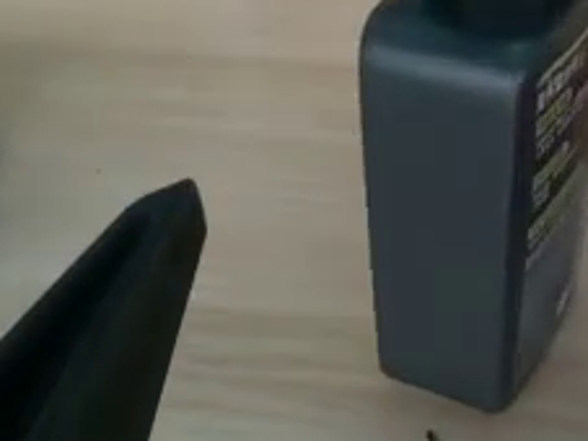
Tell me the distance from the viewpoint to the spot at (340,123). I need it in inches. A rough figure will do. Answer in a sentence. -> The z-distance from the camera to the spot at (340,123) is 12 in.
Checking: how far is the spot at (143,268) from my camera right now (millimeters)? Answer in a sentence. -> The distance between the lens and the spot at (143,268) is 102 mm.
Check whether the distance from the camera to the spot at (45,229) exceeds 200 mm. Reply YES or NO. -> YES
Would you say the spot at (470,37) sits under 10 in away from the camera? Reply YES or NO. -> YES
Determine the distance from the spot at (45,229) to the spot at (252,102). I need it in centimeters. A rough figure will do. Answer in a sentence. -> The actual distance between the spot at (45,229) and the spot at (252,102) is close to 9 cm.
